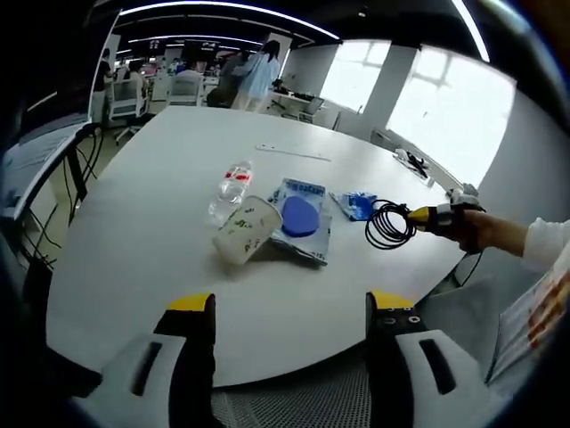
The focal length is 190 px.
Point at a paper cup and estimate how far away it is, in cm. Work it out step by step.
Pixel: (248, 227)
Edge pixels: (221, 255), (270, 204)
Apparent size = sqrt((270 - 221)^2 + (255 - 204)^2) = 71 px
Real size ≈ 9.3 cm
Depth = focal length * real size / apparent size = 190 * 9.3 / 71 = 24.9 cm
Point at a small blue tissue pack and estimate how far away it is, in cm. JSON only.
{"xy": [354, 204], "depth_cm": 46.7}
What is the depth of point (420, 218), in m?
0.314
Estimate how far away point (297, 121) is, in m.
1.126
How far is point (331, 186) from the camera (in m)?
0.528
